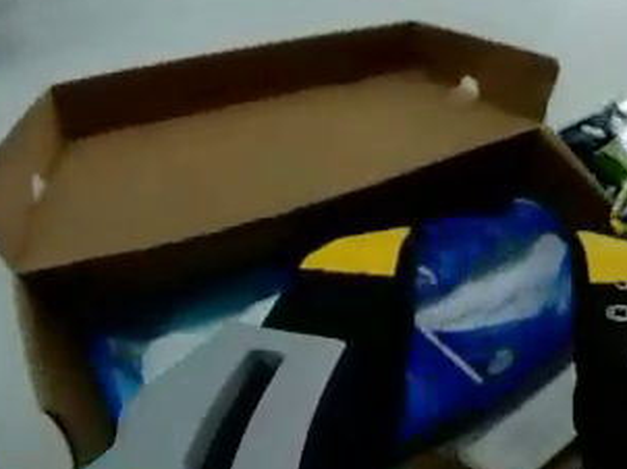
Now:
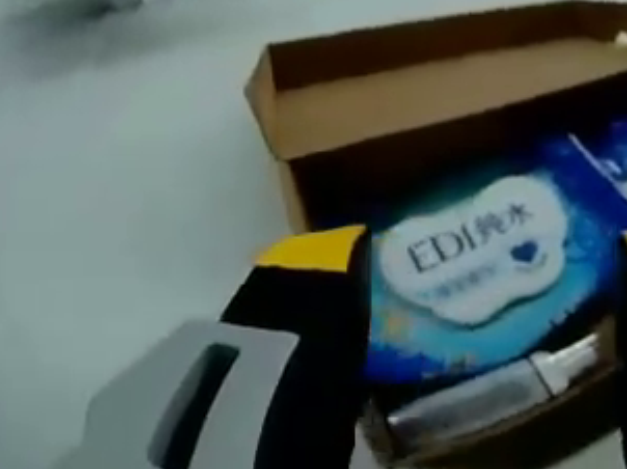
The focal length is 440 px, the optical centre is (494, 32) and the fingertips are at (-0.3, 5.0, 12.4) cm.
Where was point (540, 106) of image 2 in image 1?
[338, 204]
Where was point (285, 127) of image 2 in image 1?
[44, 212]
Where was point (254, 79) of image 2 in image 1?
out of view
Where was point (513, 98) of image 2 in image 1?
[303, 201]
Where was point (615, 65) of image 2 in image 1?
[446, 144]
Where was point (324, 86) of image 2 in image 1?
[113, 138]
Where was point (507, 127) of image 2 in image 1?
[296, 226]
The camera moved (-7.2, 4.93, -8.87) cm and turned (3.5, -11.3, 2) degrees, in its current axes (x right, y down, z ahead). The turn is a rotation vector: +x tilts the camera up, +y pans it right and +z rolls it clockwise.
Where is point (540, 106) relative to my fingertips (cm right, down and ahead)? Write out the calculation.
Same point in image 1: (338, 204)
Lens distortion: too large to triangulate
Estimated depth ≈ 26.7 cm
Right of the camera = (x - centre x) * depth / focal length = (540 - 494) * 26.7 / 440 = 2.8 cm
Down from the camera = (y - centre y) * depth / focal length = (106 - 32) * 26.7 / 440 = 4.5 cm
Offset = (right, down, depth) - fingertips = (2.8, 4.5, 26.7) - (-0.3, 5.0, 12.4) = (3.1, -0.5, 14.3) cm
Between the fingers? no
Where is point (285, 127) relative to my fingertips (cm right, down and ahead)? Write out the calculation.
Same point in image 1: (44, 212)
Lens distortion: too large to triangulate
Estimated depth ≈ 24.3 cm
Right of the camera ≈ -12.8 cm
Down from the camera ≈ 5.8 cm
Offset = (right, down, depth) - fingertips = (-12.8, 5.8, 24.3) - (-0.3, 5.0, 12.4) = (-12.5, 0.8, 11.9) cm
Between the fingers? no
